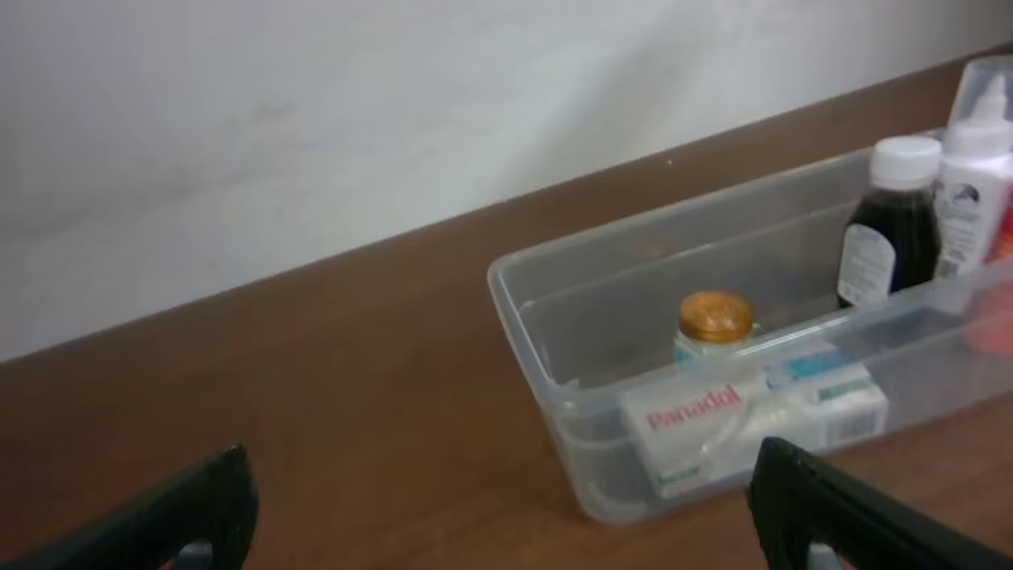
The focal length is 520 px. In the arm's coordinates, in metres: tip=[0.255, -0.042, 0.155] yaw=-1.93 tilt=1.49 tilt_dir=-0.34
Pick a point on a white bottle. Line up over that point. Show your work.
White bottle: pixel (975, 173)
Where the gripper would land: below the picture
Error right in the picture ~ 0.243 m
Error up in the picture ~ 0.200 m
Picture right, in the arm's axes = (cos(yaw), sin(yaw)) = (cos(-1.93), sin(-1.93)) = (-0.352, -0.936)
Picture up, in the arm's axes = (-sin(yaw), cos(yaw)) = (0.936, -0.352)
Move = error right * picture right + error up * picture up = 0.243 * (-0.352, -0.936) + 0.200 * (0.936, -0.352) = (0.102, -0.298) m
Target = tip + move = (0.255, -0.042) + (0.102, -0.298) = (0.357, -0.340) m
Length of the move = sqrt(0.102**2 + (-0.298)**2) = 0.315 m
Already lined up (within 0.02 m)? 0.315 >= 0.02, so no
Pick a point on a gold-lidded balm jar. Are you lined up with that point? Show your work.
Gold-lidded balm jar: pixel (716, 311)
Where the gripper would land: below the picture
Error right in the picture ~ 0.100 m
Error up in the picture ~ 0.178 m
Picture right, in the arm's axes = (cos(yaw), sin(yaw)) = (cos(-1.93), sin(-1.93)) = (-0.352, -0.936)
Picture up, in the arm's axes = (-sin(yaw), cos(yaw)) = (0.936, -0.352)
Move = error right * picture right + error up * picture up = 0.100 * (-0.352, -0.936) + 0.178 * (0.936, -0.352) = (0.131, -0.156) m
Target = tip + move = (0.255, -0.042) + (0.131, -0.156) = (0.386, -0.198) m
Length of the move = sqrt(0.131**2 + (-0.156)**2) = 0.204 m
Lined up (within 0.02 m)? 0.204 >= 0.02, so no
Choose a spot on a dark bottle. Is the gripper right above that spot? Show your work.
Dark bottle: pixel (891, 247)
Where the gripper would land: below the picture
Error right in the picture ~ 0.204 m
Error up in the picture ~ 0.196 m
Picture right, in the arm's axes = (cos(yaw), sin(yaw)) = (cos(-1.93), sin(-1.93)) = (-0.352, -0.936)
Picture up, in the arm's axes = (-sin(yaw), cos(yaw)) = (0.936, -0.352)
Move = error right * picture right + error up * picture up = 0.204 * (-0.352, -0.936) + 0.196 * (0.936, -0.352) = (0.112, -0.260) m
Target = tip + move = (0.255, -0.042) + (0.112, -0.260) = (0.367, -0.302) m
Length of the move = sqrt(0.112**2 + (-0.260)**2) = 0.283 m
Lined up (within 0.02 m)? 0.283 >= 0.02, so no
